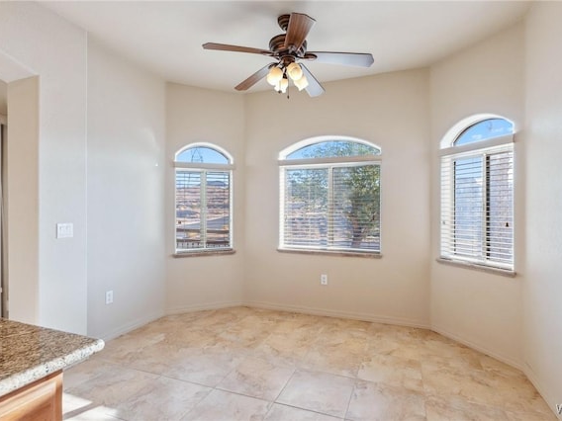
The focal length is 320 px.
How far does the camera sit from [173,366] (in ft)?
8.77

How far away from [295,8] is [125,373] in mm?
3159

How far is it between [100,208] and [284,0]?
8.19 ft

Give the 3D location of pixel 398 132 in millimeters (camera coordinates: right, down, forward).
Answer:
(1333, -882, 3519)

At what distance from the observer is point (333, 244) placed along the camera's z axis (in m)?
3.93

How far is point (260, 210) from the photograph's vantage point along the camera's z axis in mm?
4215

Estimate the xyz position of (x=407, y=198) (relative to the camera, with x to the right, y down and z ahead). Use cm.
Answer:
(142, -14, 348)

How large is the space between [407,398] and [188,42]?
3480mm

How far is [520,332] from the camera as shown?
2.55 metres

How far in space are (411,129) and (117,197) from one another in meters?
3.24

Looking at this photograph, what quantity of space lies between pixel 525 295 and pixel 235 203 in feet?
10.7

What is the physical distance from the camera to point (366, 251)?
3735mm

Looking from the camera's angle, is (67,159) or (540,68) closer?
(540,68)

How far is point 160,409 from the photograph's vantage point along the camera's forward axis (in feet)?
6.91

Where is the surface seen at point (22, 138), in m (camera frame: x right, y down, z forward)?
(-1.97, -0.55, 2.49)

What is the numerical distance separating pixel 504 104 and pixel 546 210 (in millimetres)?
1048

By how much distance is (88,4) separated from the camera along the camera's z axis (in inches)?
98.1

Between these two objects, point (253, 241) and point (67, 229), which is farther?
point (253, 241)

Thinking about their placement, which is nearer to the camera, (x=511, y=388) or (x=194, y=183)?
(x=511, y=388)

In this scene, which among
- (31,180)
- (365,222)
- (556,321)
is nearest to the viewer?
(556,321)

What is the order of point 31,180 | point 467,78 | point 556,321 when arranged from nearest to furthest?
point 556,321 → point 31,180 → point 467,78

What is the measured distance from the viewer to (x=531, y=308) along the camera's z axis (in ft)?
7.75

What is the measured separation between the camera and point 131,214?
351cm
